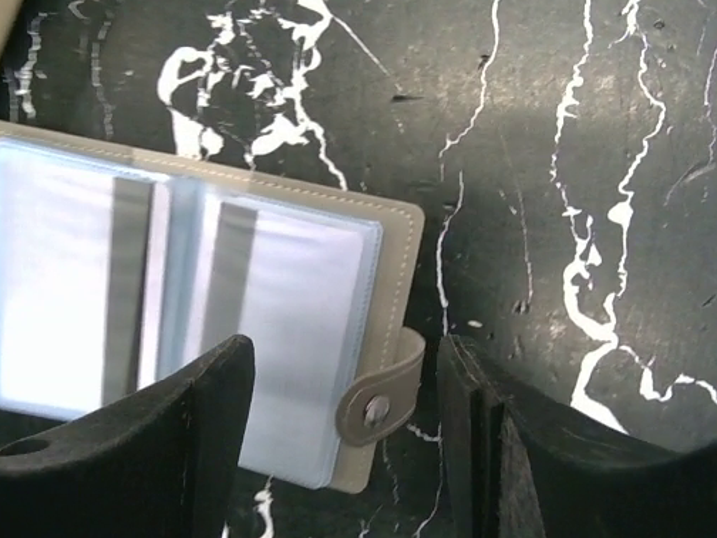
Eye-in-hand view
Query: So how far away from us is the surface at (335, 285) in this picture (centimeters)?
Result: 18.0
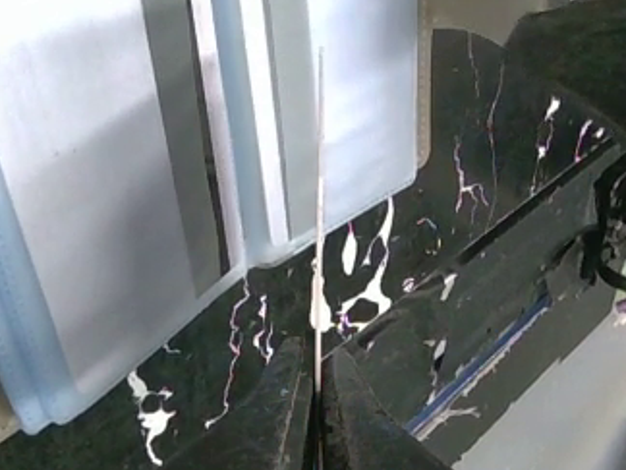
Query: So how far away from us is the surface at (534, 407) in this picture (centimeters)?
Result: 42.7
